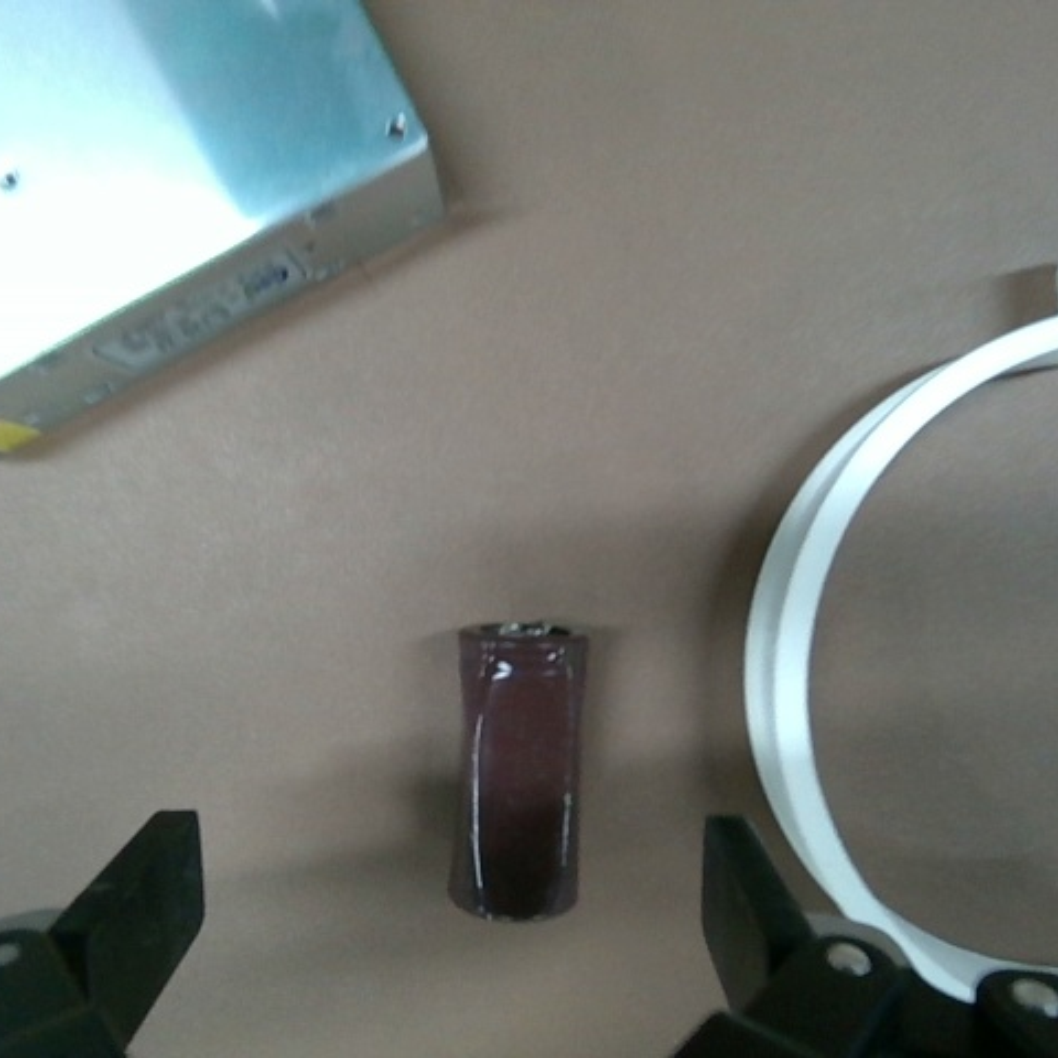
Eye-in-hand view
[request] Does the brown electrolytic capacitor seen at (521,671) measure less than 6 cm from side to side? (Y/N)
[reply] Y
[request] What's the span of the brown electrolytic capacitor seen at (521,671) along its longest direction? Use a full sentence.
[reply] Lengthwise, the brown electrolytic capacitor seen at (521,671) comes in at around 6.4 cm.
